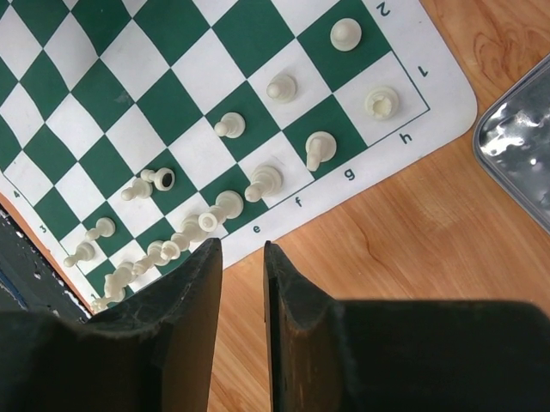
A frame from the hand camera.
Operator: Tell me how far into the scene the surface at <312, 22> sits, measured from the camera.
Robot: 20.0 cm
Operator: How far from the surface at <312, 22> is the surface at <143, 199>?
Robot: 16.7 cm
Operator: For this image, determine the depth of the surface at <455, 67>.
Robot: 19.0 cm
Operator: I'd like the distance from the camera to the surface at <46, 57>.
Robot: 25.3 cm
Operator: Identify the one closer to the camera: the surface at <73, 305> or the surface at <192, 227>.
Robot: The surface at <192, 227>
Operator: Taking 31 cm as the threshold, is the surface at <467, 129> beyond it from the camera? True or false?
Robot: False
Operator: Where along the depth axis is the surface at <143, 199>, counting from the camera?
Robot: 27.1 cm
